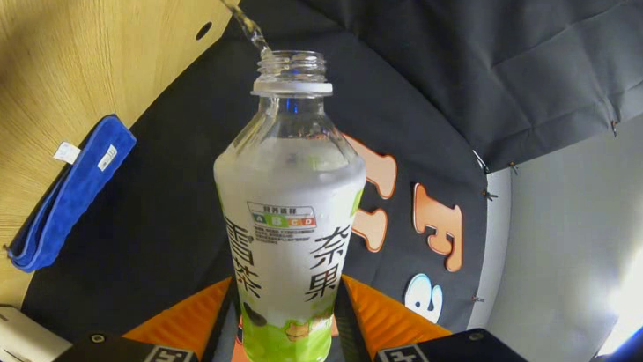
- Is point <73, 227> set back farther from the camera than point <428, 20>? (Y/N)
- N
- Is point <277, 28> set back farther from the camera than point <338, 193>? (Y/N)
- Y
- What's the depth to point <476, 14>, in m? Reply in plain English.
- From the lens, point <476, 14> is about 0.611 m away.
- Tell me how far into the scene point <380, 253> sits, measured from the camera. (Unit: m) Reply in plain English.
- Point <380, 253> is at a depth of 0.693 m.
